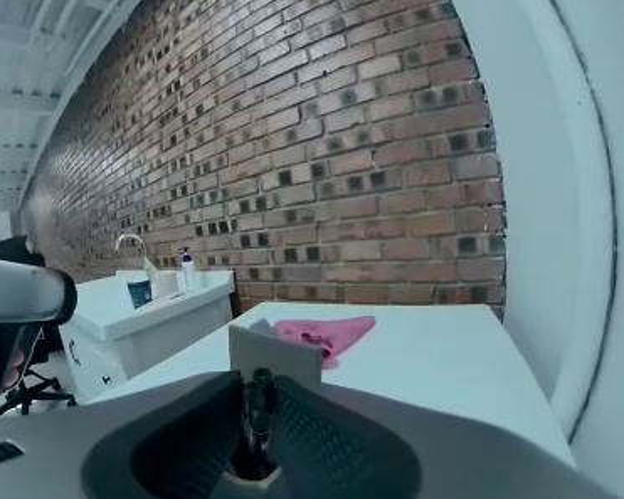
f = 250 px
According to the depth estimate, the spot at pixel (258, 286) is 85.9 cm from the camera.
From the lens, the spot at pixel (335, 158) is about 69.1 cm away.
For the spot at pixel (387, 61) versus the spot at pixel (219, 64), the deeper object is the spot at pixel (219, 64).
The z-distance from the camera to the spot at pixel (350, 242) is 71.1 cm.
